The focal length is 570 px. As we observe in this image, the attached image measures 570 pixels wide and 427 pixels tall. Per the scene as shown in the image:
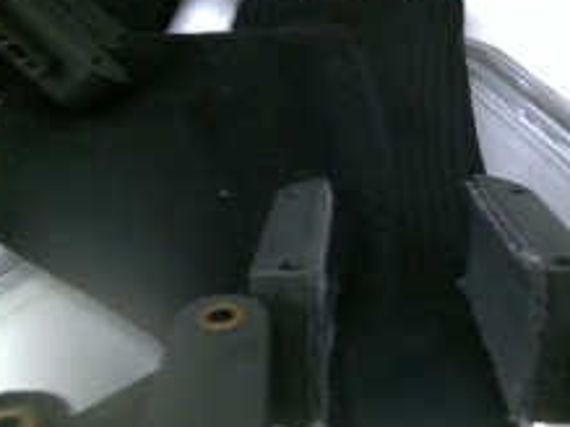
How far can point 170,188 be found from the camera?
0.490ft

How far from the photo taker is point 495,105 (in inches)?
5.98

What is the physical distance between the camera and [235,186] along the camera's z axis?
0.142m

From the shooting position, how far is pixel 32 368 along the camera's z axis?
0.147 meters

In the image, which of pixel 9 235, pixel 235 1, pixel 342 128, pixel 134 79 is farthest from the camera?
pixel 235 1

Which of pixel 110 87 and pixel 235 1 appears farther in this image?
pixel 235 1

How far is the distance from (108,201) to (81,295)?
0.96 inches

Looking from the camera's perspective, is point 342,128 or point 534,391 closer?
point 534,391

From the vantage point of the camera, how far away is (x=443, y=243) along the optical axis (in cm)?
11.3

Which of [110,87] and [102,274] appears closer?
[102,274]

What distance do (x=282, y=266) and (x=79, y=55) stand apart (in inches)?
4.75

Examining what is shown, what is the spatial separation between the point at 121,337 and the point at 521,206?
9.4 centimetres

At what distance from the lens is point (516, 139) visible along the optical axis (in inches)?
5.70

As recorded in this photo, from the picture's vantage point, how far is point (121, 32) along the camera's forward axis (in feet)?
0.578

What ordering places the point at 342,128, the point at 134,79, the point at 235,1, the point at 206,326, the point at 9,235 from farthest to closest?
1. the point at 235,1
2. the point at 134,79
3. the point at 9,235
4. the point at 342,128
5. the point at 206,326

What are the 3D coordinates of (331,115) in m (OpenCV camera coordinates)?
(0.012, -0.024, 0.136)

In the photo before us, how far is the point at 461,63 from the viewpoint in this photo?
0.498 ft

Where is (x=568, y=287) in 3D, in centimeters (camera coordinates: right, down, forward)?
(3.6, 0.9, 6.8)

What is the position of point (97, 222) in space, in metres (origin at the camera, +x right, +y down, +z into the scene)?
(-0.046, 0.002, 0.148)

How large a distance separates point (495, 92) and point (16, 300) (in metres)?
0.142

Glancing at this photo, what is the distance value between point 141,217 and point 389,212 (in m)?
0.064

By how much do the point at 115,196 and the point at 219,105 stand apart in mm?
36

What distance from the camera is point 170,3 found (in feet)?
0.706
